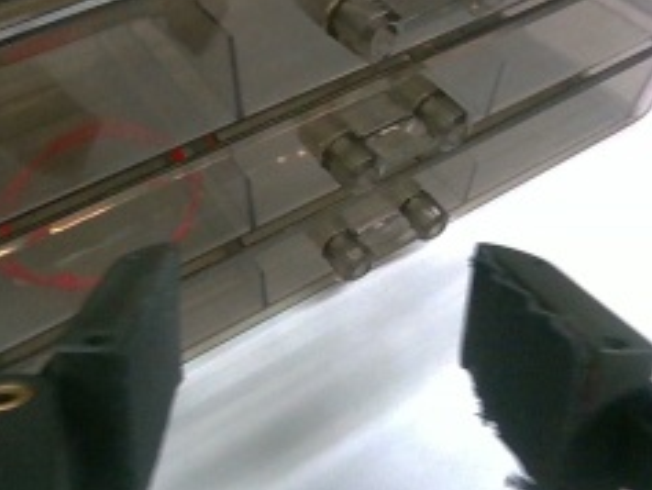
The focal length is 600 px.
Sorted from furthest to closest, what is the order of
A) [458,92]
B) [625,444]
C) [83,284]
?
[458,92], [83,284], [625,444]

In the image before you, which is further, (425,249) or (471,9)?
(425,249)

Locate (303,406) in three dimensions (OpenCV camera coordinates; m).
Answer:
(-0.006, 0.043, 0.157)

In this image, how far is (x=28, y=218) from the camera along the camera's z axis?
10.2cm

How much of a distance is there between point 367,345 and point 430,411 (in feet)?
0.080

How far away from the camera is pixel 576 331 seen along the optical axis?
0.079 m

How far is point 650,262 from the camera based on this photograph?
0.187 meters

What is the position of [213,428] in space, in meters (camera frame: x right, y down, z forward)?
(-0.030, 0.048, 0.152)

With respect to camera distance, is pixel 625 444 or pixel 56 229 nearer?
pixel 625 444

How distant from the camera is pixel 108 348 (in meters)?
0.068

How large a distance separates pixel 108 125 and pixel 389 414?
3.99 inches

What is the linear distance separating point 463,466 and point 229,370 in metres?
0.065

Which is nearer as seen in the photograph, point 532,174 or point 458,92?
point 458,92

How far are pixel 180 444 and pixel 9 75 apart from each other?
101 millimetres

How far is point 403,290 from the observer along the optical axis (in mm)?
179

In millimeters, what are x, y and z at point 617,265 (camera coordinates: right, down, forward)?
(86, 6, 186)

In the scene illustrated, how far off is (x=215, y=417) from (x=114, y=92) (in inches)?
3.62

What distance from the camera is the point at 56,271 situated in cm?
11.4

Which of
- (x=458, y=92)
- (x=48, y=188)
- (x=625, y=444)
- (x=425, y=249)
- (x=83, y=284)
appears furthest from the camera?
(x=425, y=249)

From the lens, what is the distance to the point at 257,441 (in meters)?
0.151

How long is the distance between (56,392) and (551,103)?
157 mm

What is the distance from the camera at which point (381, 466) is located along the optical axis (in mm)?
148

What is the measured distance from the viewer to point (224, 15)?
0.097 meters
